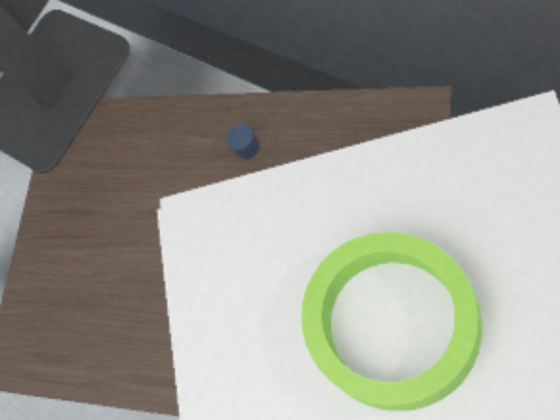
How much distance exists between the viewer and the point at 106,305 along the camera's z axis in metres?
1.058

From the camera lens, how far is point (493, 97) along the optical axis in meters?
1.494

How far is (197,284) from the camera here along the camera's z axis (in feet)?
1.985

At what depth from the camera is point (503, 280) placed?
0.552 m

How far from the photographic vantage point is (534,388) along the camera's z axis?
528 mm

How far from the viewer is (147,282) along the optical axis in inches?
41.46

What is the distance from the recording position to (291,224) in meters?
0.601

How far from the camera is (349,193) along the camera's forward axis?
1.957 feet
